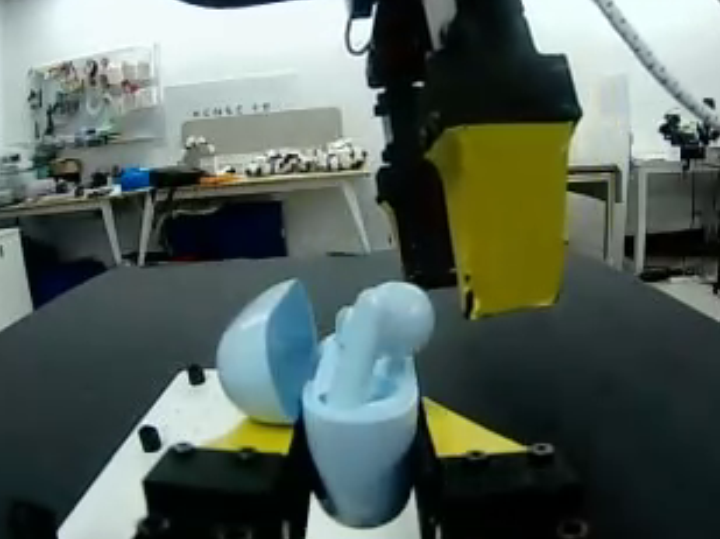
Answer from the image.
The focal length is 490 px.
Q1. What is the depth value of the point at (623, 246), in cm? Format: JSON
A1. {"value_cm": 261.8}

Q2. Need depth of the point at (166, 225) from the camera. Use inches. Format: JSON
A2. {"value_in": 108.3}

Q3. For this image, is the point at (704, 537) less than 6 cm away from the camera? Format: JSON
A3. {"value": false}

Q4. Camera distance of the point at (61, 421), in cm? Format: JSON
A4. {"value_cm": 27.6}

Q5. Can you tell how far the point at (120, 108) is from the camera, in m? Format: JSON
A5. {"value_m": 2.949}

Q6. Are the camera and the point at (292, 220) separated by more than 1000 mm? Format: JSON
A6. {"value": true}

